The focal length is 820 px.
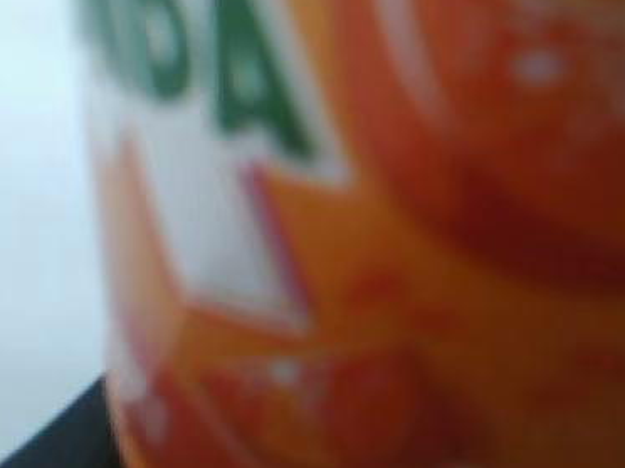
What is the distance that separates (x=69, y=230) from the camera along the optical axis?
23.7cm

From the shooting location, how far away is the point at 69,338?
211 millimetres

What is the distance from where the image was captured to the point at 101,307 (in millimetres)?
219

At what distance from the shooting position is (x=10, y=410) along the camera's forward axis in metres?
0.20

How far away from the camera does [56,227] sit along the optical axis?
238mm

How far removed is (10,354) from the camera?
207 mm

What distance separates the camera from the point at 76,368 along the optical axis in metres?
0.20
